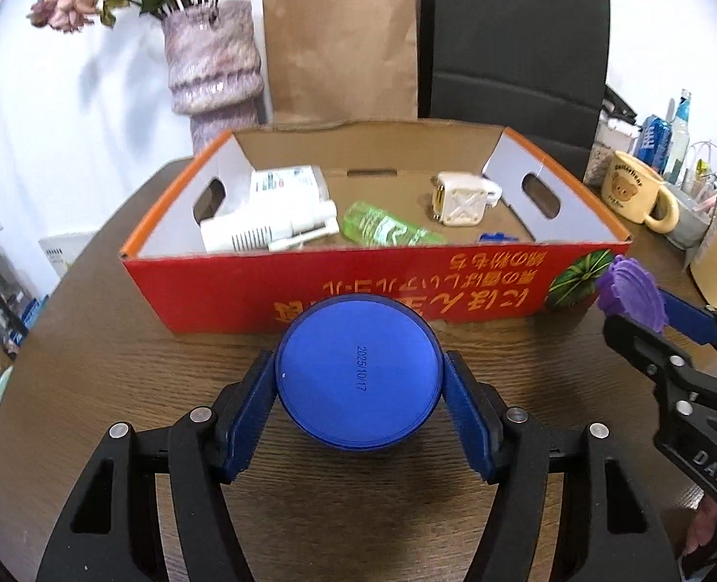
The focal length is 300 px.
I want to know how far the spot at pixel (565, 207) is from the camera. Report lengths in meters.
0.208
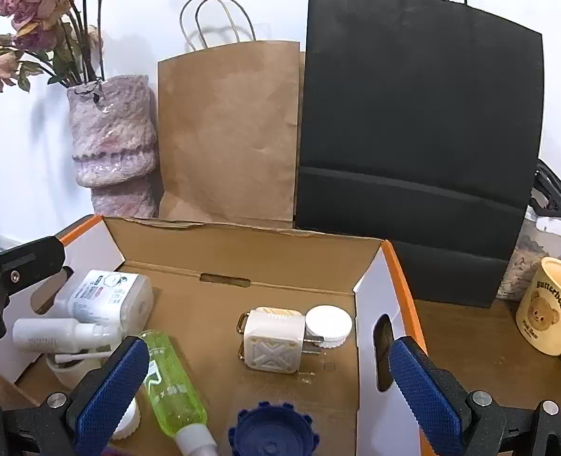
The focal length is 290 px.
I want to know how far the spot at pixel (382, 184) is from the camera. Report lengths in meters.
0.264
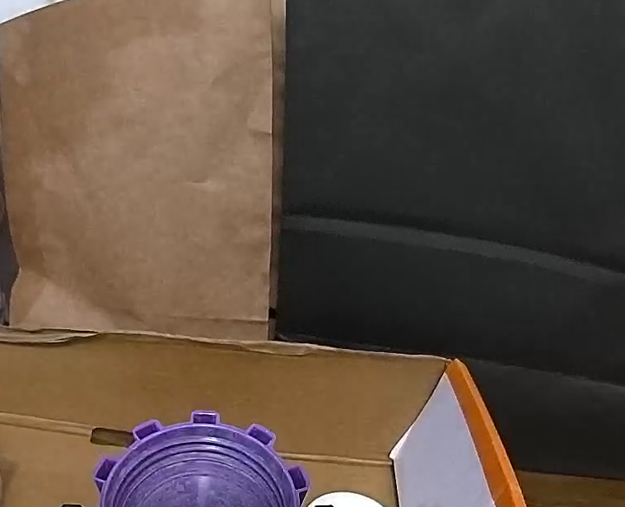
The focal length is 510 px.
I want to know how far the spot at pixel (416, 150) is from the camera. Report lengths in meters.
0.235
